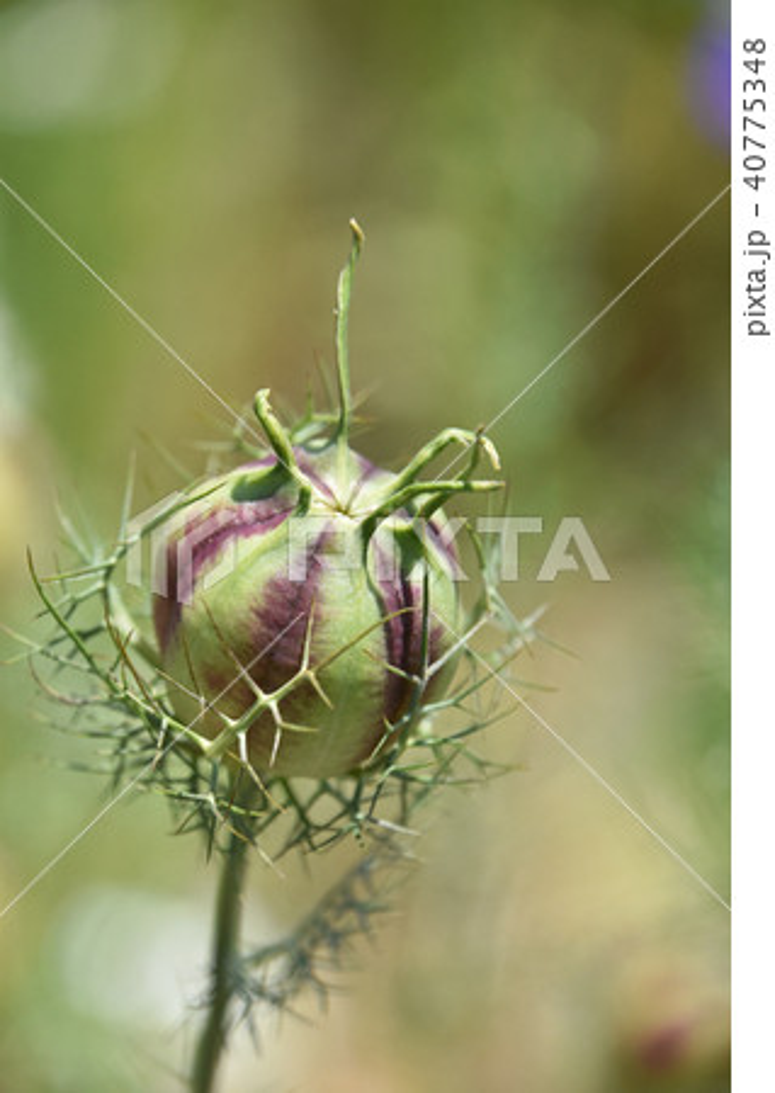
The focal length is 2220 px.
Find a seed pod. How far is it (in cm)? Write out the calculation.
Location: (314, 596)
Edges: (261, 771), (353, 222)
Size in pixels = sqrt((353 - 261)^2 + (771 - 222)^2) = 557 px
Physical size ≈ 4.5 cm
Distance = focal length * physical size / size in pixels = 2220 * 4.5 / 557 = 17.9 cm
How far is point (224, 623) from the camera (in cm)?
17.8
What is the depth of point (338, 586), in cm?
17.7
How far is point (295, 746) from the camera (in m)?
0.181
